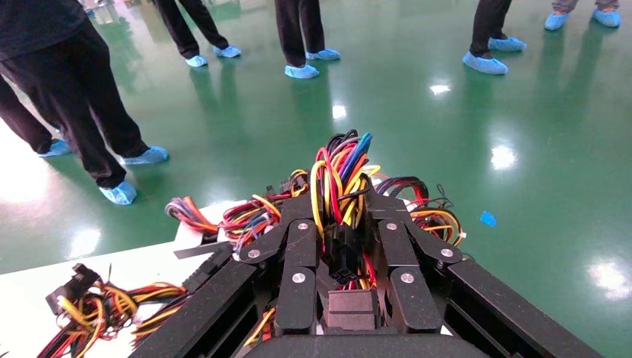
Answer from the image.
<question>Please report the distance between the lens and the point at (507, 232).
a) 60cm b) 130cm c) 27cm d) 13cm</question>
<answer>b</answer>
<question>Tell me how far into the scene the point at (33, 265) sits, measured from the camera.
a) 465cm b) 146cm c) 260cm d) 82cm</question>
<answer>b</answer>
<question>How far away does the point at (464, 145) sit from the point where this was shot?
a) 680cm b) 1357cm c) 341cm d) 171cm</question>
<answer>d</answer>
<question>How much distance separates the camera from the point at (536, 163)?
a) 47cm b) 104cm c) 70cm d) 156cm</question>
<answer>d</answer>
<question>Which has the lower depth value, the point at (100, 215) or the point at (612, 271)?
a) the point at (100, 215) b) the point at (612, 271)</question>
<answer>b</answer>
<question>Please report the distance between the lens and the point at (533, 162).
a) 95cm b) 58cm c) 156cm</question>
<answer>c</answer>
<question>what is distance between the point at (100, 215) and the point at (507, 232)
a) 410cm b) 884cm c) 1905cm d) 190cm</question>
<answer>d</answer>
